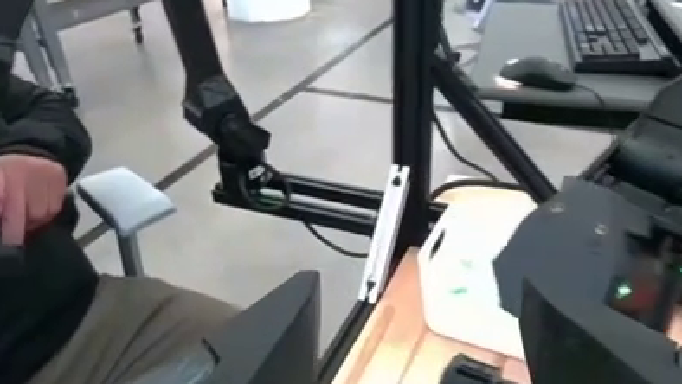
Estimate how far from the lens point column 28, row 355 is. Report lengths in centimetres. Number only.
67.6
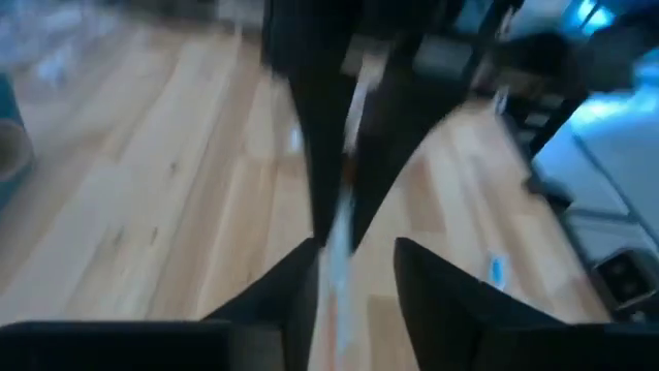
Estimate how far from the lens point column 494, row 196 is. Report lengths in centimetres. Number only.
39.0
